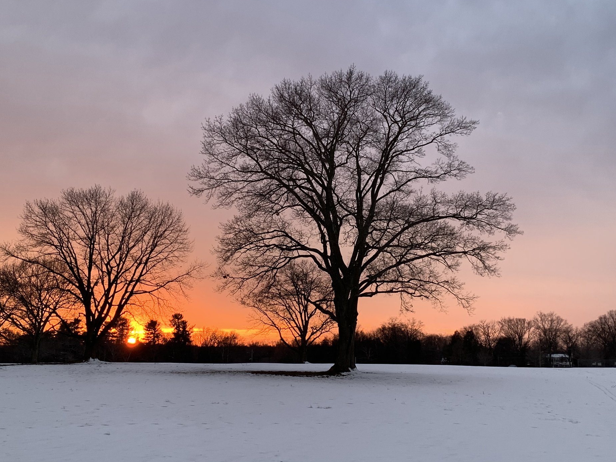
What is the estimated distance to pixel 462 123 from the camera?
2540 centimetres

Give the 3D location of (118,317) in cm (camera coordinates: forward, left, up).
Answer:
(3261, 1289, -586)

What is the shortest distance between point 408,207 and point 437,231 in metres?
1.88

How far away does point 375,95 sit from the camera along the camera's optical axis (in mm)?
25512

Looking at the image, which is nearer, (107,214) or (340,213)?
(340,213)

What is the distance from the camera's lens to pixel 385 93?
2543 cm

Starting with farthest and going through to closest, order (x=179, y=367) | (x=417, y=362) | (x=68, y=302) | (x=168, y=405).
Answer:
(x=417, y=362)
(x=68, y=302)
(x=179, y=367)
(x=168, y=405)

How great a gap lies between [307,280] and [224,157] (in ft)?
71.6

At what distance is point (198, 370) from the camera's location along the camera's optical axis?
27.4 meters

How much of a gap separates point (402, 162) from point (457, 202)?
3951mm

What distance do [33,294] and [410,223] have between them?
111ft

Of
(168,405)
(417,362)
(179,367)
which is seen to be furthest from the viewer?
(417,362)

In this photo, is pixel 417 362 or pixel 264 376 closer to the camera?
pixel 264 376

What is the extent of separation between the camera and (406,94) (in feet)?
82.8

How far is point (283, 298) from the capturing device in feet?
104

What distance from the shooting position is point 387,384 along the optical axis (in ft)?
66.0

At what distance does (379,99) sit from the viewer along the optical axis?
2554cm

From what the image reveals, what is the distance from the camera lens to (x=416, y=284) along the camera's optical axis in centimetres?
2499

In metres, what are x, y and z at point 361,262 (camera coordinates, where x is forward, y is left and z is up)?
(24.93, -2.76, -1.65)

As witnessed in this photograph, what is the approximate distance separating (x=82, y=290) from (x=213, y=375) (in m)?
13.6

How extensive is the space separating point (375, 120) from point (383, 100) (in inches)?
41.9

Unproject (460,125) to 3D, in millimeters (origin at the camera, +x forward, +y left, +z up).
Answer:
(25495, -7999, 5522)

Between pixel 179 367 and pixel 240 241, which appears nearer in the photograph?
pixel 240 241
